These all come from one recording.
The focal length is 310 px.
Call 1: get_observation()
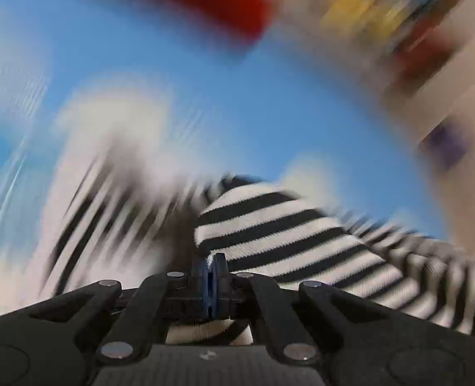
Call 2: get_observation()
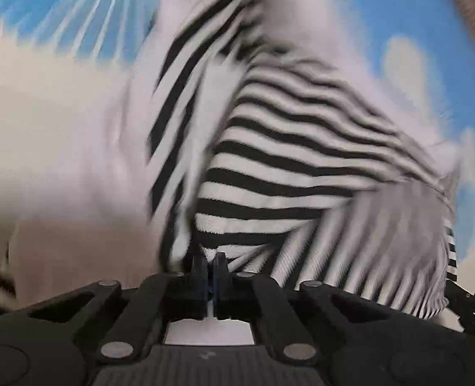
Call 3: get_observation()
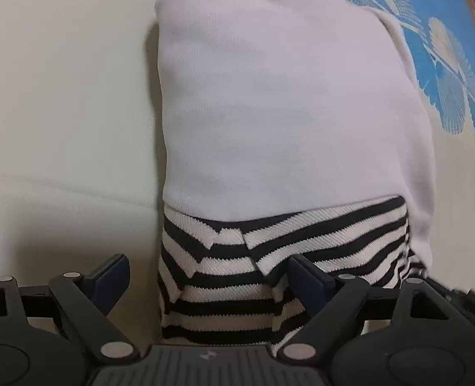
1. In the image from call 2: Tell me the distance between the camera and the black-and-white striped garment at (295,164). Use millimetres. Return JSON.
{"estimate_mm": 220}
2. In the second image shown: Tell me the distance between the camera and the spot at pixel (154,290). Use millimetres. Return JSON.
{"estimate_mm": 91}
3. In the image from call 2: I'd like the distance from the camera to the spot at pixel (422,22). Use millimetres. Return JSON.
{"estimate_mm": 464}
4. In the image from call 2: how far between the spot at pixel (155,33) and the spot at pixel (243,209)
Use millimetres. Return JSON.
{"estimate_mm": 131}
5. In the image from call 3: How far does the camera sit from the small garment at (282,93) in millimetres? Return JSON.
{"estimate_mm": 155}
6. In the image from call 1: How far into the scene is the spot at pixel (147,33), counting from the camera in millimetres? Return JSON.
{"estimate_mm": 482}
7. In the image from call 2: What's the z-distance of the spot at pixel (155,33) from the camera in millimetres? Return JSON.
{"estimate_mm": 185}
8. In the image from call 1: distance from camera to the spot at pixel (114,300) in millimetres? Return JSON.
{"estimate_mm": 84}
